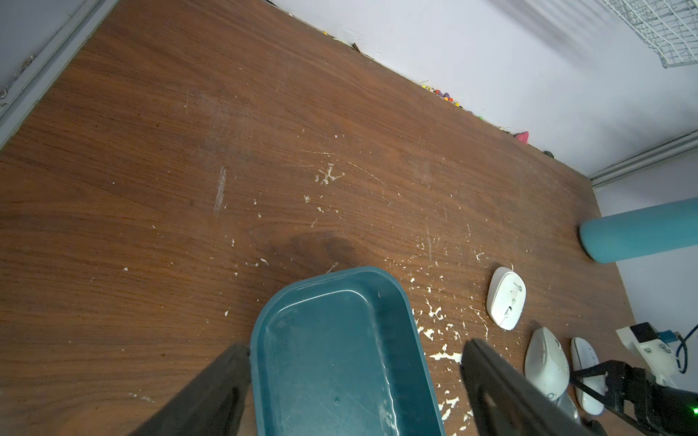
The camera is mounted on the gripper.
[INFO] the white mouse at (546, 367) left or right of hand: right
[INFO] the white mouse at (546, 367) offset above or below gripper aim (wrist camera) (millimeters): 271 down
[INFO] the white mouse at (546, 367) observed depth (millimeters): 370
